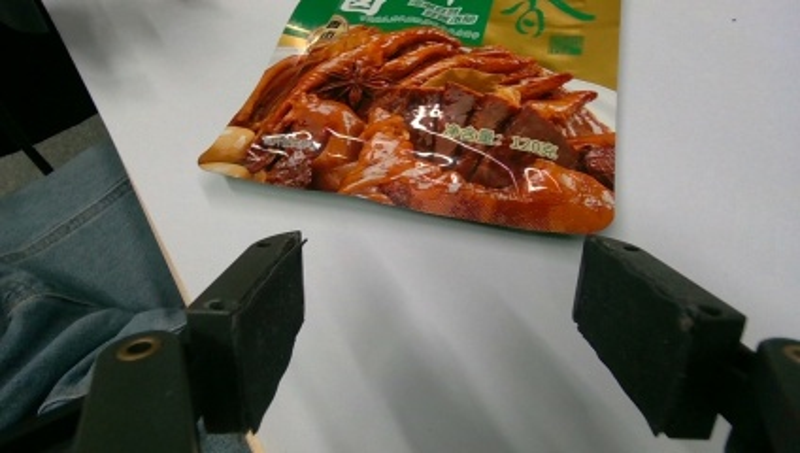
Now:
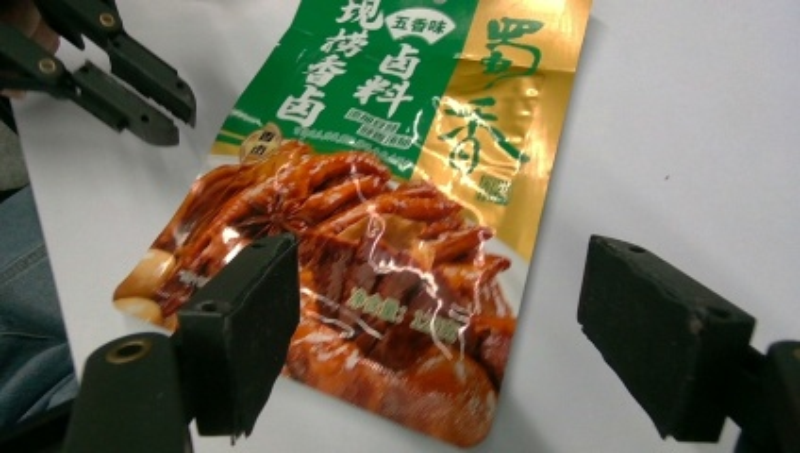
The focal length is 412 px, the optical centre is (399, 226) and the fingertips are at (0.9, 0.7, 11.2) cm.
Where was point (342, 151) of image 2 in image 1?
[411, 27]
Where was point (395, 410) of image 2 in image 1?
[508, 219]
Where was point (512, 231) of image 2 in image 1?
[592, 71]
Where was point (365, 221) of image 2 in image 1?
[446, 73]
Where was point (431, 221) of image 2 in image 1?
[509, 73]
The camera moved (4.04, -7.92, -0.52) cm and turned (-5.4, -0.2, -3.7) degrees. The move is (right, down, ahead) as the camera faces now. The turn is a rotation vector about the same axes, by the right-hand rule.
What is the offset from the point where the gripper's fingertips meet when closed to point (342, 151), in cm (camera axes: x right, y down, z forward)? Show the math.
Match in image 1: (411, 27)
Lens distortion: small
Without the rotation = (411, 27) rotated by (5.4, 0.2, 3.7) degrees = (428, -22)
Parallax in y = -22 − 151 = -173 px
Pixels from centre = -22 − 226 = -248 px
Depth = (focal length × move down − pixels from centre × move ahead) ÷ parallax = (412 × (-7.92) − (-248) × (-0.52)) ÷ (-173) = (-3263.04 − 128.96) ÷ (-173) = -3392 ÷ (-173) = 19.6 cm
Right of the camera = (x − centre x) × depth ÷ focal length = (342 − 399) × 19.6 ÷ 412 = -2.7 cm
Down from the camera = (y − centre y) × depth ÷ focal length = (151 − 226) × 19.6 ÷ 412 = -3.6 cm
From the fingertips = (right, down, depth) − fingertips = (-2.7, -3.6, 19.6) − (0.9, 0.7, 11.2) = (-3.6, -4.3, 8.4) cm
Between the fingers? no
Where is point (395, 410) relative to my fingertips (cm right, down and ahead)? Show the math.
Match in image 1: (508, 219)
Lens distortion: small
Without the rotation = (508, 219) rotated by (5.4, 0.2, 3.7) degrees = (512, 187)
Parallax in y = 187 − 410 = -223 px
Pixels from centre = 187 − 226 = -39 px
Depth = (focal length × move down − pixels from centre × move ahead) ÷ parallax = (412 × (-7.92) − (-39) × (-0.52)) ÷ (-223) = (-3263.04 − 20.28) ÷ (-223) = -3283.32 ÷ (-223) = 14.7 cm
Right of the camera = (x − centre x) × depth ÷ focal length = (395 − 399) × 14.7 ÷ 412 = -0.1 cm
Down from the camera = (y − centre y) × depth ÷ focal length = (410 − 226) × 14.7 ÷ 412 = 6.6 cm
From the fingertips = (right, down, depth) − fingertips = (-0.1, 6.6, 14.7) − (0.9, 0.7, 11.2) = (-1.0, 5.9, 3.5) cm
Between the fingers? no
